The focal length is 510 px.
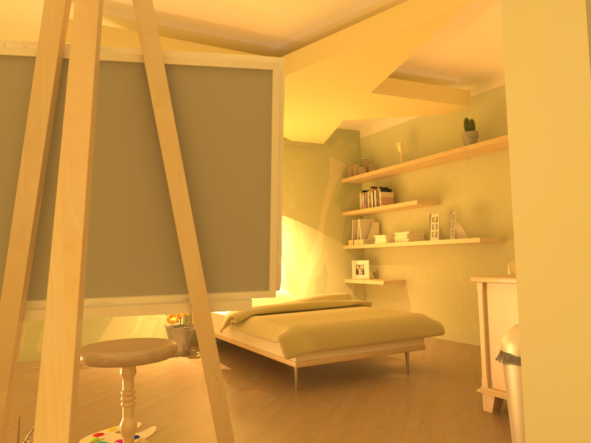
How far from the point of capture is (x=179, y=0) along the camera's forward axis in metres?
3.06

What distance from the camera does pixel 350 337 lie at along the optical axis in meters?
3.29

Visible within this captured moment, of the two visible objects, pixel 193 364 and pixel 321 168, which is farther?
pixel 321 168

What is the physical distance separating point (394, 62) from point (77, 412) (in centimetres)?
295

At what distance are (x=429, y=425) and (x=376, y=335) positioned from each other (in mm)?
898

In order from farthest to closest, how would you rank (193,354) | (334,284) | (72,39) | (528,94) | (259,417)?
1. (334,284)
2. (193,354)
3. (259,417)
4. (528,94)
5. (72,39)

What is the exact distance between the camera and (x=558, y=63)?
1.82m

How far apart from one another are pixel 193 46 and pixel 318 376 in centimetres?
244

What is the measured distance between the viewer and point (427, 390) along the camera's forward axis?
3189mm

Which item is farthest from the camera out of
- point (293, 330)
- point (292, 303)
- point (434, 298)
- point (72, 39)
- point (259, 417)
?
point (434, 298)

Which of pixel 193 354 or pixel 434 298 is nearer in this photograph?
pixel 193 354

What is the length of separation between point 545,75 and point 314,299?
295 cm

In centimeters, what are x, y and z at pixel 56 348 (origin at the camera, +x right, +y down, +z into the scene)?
(-38, 20, 81)

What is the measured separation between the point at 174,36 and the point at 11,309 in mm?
2678

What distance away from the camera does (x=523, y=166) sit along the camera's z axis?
1942 mm

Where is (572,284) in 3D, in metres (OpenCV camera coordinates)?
(0.96, 0.22, 1.77)

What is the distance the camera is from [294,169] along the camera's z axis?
5892 mm

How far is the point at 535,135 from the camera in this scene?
190 centimetres

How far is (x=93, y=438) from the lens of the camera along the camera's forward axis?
2457 mm

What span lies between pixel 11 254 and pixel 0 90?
43cm

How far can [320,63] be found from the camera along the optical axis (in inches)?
136

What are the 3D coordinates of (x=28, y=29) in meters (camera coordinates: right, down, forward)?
(-1.76, -1.27, 3.38)

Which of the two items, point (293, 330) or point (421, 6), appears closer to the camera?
point (421, 6)
